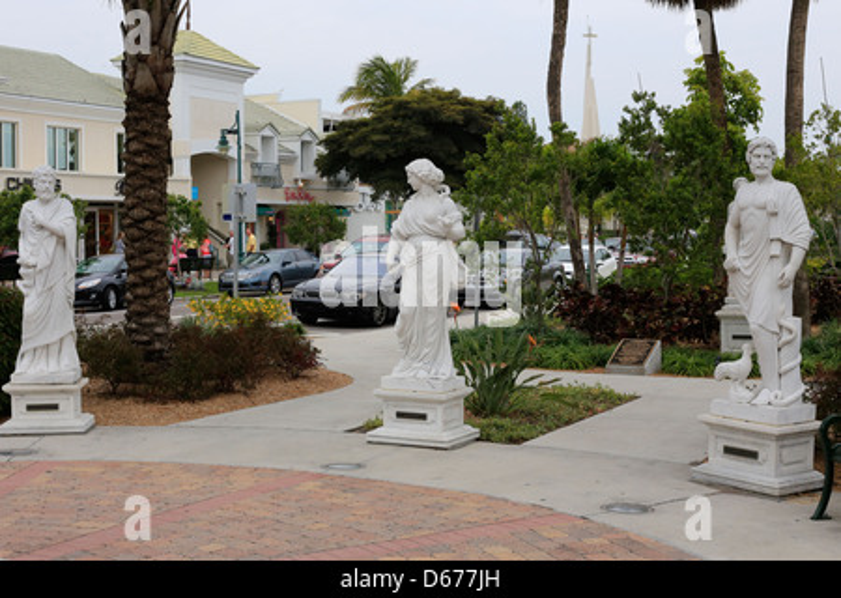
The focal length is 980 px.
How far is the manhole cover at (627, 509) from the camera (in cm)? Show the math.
Edges: (601, 507), (654, 509)
Real size ≈ 36.6 cm
Size in pixels = √((654 - 601)² + (509 - 507)²) = 53 px
Depth = focal length · real size / size in pixels = 980 · 36.6 / 53 = 676.8 cm
